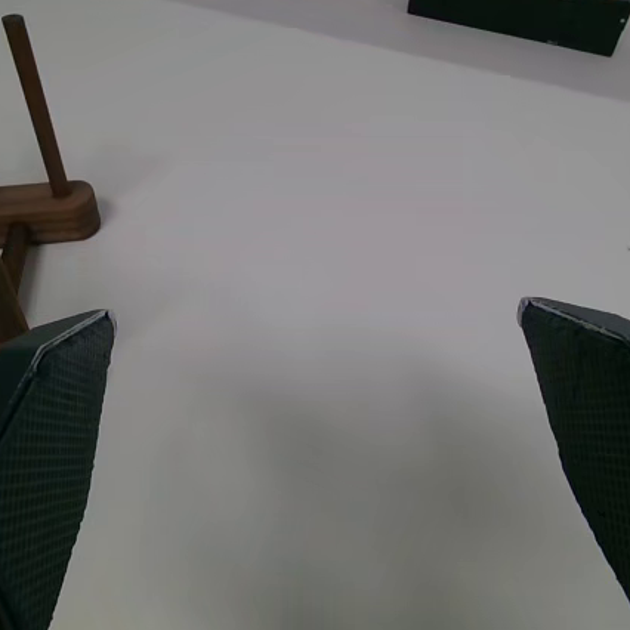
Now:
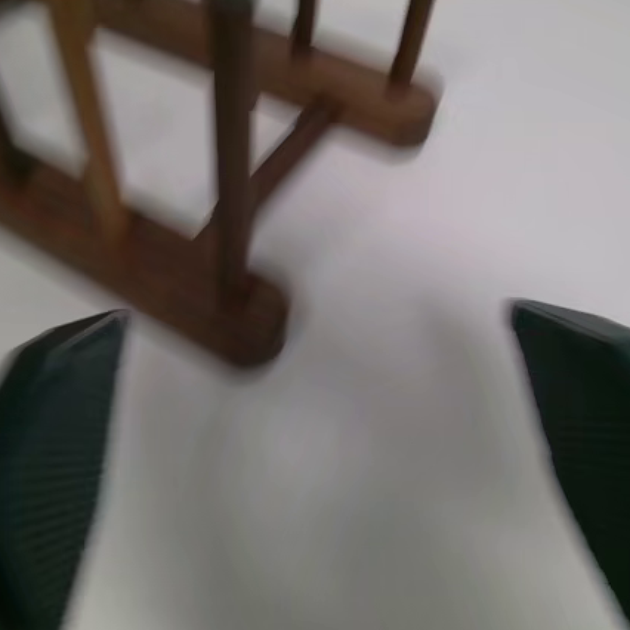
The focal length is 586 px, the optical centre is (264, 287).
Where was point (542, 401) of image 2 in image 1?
on the gripper
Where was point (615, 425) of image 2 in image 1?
on the gripper
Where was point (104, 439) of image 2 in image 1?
on the gripper
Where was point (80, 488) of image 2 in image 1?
on the gripper
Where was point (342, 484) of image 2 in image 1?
out of view
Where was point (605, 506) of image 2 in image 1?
on the gripper
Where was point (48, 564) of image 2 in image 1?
on the gripper
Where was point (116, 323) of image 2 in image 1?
on the gripper
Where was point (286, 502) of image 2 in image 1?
out of view
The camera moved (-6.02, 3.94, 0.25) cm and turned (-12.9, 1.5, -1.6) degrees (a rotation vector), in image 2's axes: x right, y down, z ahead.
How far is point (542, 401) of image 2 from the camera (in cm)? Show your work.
In image 1: it moves with the camera, so can't triangulate
Depth by eye ~ 9.4 cm
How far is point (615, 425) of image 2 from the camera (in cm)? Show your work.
In image 1: it moves with the camera, so can't triangulate
Depth by eye ~ 7.3 cm
